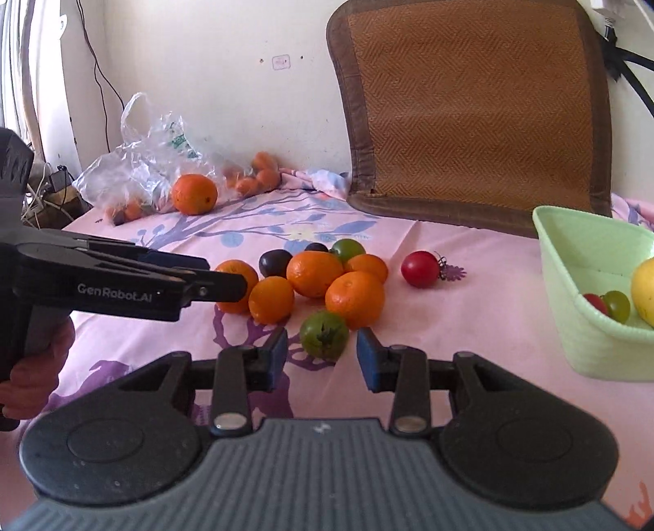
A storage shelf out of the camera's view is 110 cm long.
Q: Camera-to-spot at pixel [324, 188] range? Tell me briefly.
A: Maybe 17.5 inches.
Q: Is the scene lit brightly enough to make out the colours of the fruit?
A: Yes, the scene is well lit and the fruit colours show clearly.
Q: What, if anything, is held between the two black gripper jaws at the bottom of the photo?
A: The gripper isn't holding anything; its jaws are open and empty.
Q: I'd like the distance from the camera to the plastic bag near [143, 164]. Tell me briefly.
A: Its depth is about 18.1 inches.
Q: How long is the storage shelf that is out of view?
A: The storage shelf is 110 cm long.
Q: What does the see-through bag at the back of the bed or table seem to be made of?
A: Clear thin plastic
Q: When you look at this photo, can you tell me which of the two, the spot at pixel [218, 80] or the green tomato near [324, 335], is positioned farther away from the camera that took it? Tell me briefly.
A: It would be the spot at pixel [218, 80].
